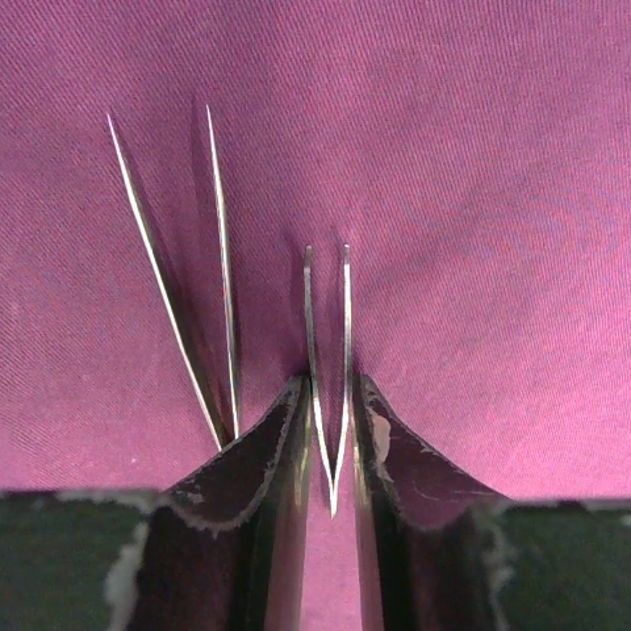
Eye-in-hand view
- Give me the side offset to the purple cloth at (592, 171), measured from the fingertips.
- 5.8 cm right.
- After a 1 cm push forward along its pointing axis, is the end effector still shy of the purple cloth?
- Yes.
